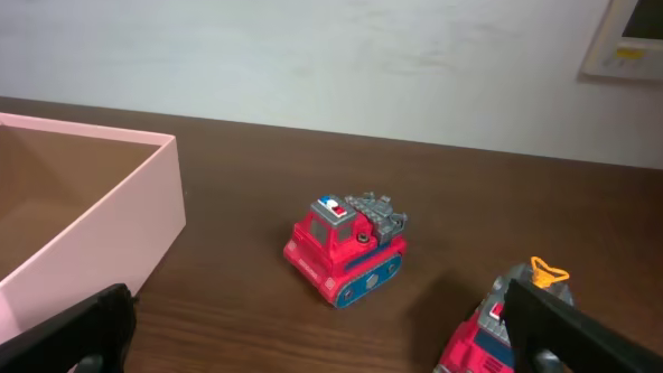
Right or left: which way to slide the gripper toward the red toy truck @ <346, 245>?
right
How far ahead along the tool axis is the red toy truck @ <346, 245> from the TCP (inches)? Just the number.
6.6
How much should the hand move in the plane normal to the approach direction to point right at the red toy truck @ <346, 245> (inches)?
right by 1.1 and down by 4.1
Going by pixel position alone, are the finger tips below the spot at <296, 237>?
yes
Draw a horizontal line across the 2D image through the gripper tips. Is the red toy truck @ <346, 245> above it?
yes
